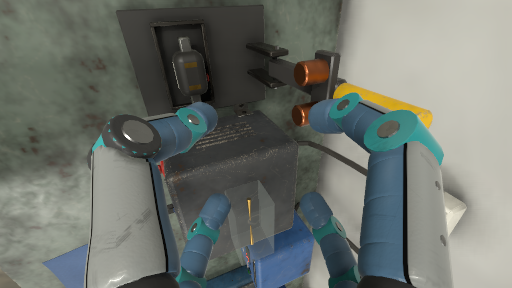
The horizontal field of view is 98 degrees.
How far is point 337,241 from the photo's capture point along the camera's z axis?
4.58 inches

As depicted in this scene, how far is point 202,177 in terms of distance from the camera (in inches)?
10.63

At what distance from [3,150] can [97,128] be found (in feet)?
0.377

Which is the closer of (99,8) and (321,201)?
(321,201)

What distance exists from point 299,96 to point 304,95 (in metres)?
0.012

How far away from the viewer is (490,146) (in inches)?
10.28

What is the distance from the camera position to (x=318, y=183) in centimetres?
63.1

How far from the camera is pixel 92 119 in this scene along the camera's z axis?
32.8 cm

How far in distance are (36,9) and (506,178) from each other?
56.9cm

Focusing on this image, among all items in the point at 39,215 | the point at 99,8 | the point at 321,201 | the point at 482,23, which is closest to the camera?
the point at 321,201

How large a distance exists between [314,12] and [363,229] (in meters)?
0.418

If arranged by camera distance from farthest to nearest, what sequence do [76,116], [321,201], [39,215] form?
[39,215]
[76,116]
[321,201]

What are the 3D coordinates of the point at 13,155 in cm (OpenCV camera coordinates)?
(-33.9, 1.6, 31.2)

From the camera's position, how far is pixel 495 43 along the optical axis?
9.35 inches

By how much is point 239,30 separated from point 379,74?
0.790ft

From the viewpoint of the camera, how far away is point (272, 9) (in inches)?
13.90

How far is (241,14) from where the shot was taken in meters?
0.328

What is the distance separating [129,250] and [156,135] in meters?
0.034

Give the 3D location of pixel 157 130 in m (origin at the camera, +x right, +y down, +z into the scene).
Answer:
(-0.031, -0.004, 0.070)

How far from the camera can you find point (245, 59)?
0.362 metres

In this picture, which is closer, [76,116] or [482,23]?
[482,23]

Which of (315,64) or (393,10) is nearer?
(315,64)

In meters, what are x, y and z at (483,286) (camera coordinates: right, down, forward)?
(0.308, 0.193, 0.302)
